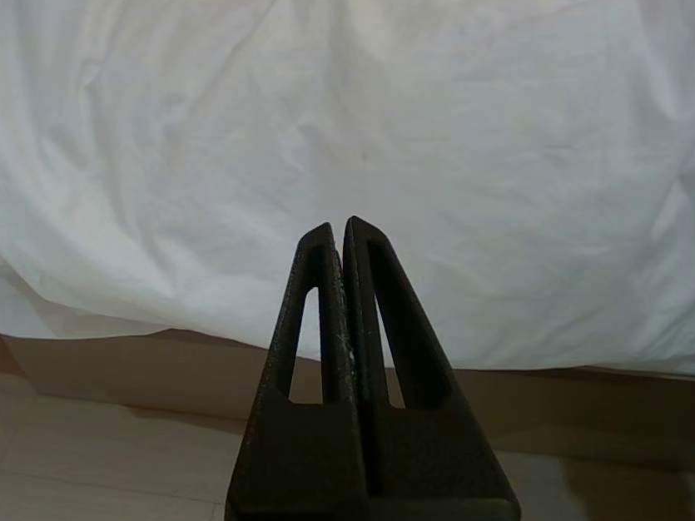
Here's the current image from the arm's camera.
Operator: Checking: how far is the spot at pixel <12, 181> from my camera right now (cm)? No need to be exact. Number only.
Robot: 33
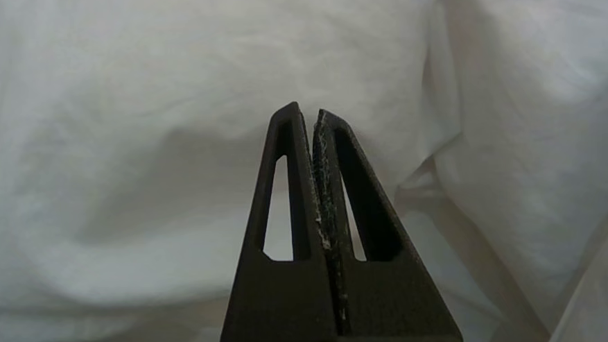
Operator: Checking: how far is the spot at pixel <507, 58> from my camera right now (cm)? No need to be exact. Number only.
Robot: 15
